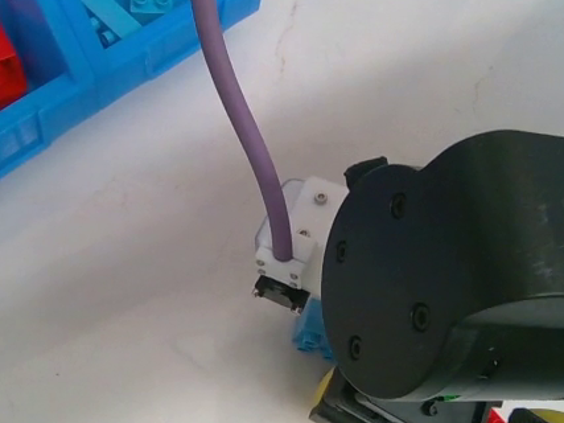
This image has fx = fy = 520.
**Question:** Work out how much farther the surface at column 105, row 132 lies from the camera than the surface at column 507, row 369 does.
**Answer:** 242 millimetres.

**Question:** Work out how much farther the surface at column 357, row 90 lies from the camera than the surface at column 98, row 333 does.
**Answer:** 129 millimetres.

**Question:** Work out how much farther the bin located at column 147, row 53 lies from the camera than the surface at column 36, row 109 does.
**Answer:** 44 millimetres.

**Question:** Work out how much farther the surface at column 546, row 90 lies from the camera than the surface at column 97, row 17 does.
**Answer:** 104 millimetres.

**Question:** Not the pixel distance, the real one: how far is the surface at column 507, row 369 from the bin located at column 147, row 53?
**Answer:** 293 millimetres.

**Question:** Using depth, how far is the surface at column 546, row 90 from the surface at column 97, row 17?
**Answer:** 369 millimetres.

